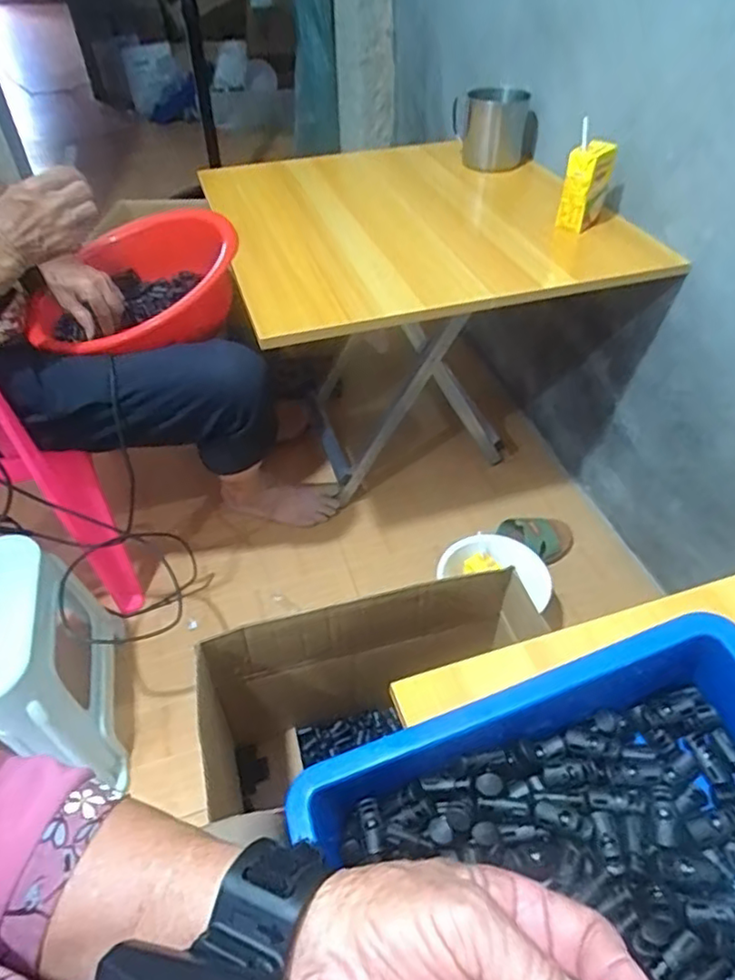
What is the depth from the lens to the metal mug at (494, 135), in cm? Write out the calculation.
Opposite edges: (452, 125), (538, 125)
True size parallel to the image plane ≈ 15.4 cm
Size in pixels = 538 − 452 = 86 px
Focal length ≈ 620 px
Depth = focal length × true size / size in pixels = 620 × 15.4 / 86 = 111.0 cm
